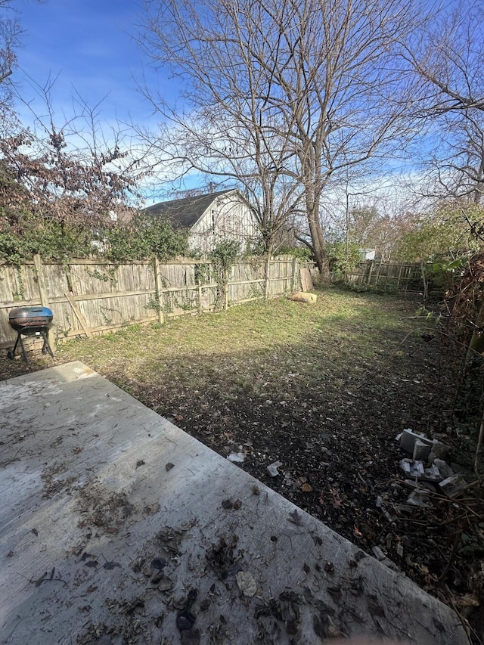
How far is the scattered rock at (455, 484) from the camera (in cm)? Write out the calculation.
Edge pixels: (442, 493), (464, 478)
True size ≈ 17.3 cm
Size in pixels = √((464 - 442)² + (493 - 478)²) = 27 px
Focal length ≈ 260 px
Depth = focal length × true size / size in pixels = 260 × 17.3 / 27 = 166.6 cm
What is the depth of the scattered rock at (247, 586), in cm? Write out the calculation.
Edge pixels: (246, 571), (246, 597)
True size ≈ 10.9 cm
Size in pixels = 597 - 571 = 26 px
Depth = focal length × true size / size in pixels = 260 × 10.9 / 26 = 109.0 cm
